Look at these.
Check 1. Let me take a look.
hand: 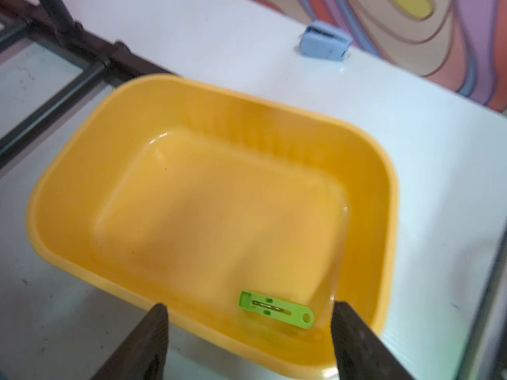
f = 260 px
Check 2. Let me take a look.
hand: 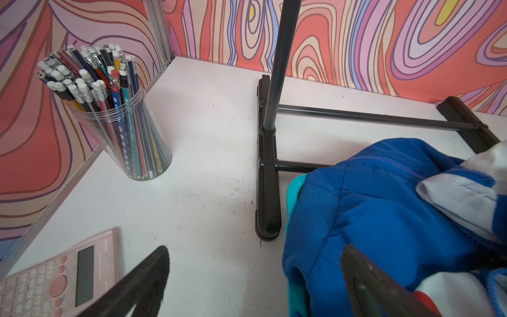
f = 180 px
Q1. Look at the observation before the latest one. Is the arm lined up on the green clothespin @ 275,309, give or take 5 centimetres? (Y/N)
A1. N

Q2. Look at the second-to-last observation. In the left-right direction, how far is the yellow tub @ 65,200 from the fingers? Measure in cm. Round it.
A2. I'd say 14 centimetres left.

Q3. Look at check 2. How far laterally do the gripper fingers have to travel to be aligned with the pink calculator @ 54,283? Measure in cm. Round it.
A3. Just about 25 centimetres left.

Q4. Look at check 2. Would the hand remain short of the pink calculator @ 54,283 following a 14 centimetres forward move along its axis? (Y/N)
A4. N

